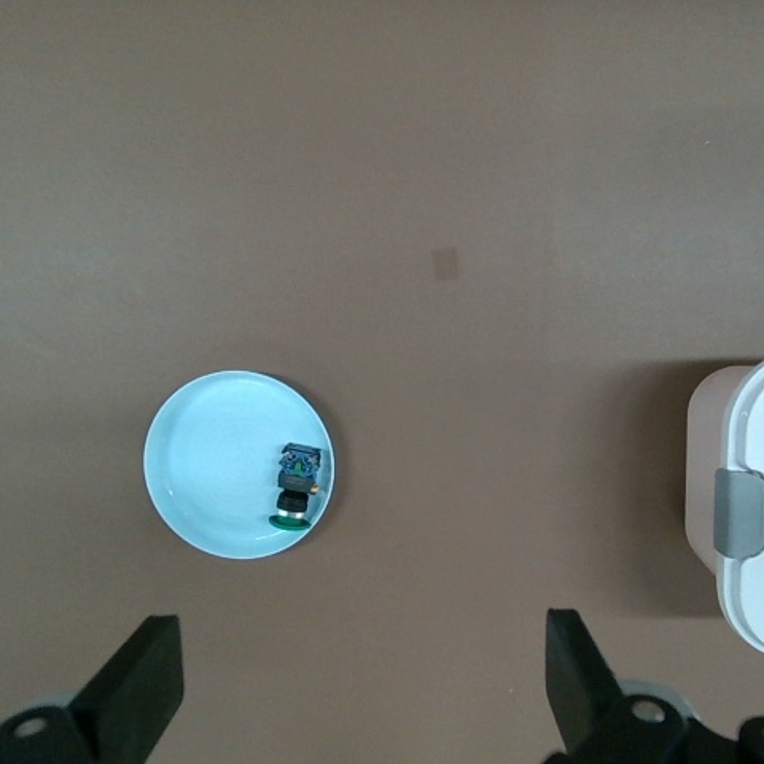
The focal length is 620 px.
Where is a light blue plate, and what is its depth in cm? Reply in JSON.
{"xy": [218, 436], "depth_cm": 60.4}
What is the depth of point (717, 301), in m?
0.578
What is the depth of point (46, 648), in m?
0.636
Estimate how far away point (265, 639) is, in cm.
62.7
